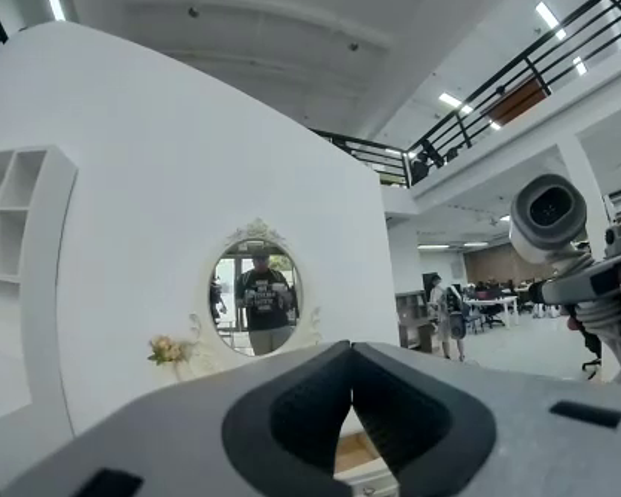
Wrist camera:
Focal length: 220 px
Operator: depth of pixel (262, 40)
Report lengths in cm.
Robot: It's 332.8 centimeters away.
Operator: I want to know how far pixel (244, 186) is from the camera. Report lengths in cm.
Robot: Maybe 114.6 centimeters.
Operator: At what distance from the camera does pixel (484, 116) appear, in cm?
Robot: About 233.0 centimeters from the camera.
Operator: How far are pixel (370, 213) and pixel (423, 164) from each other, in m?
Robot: It comes to 3.252 meters.
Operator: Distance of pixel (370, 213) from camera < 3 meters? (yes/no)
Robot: Yes
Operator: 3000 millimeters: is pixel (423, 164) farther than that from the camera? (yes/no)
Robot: Yes
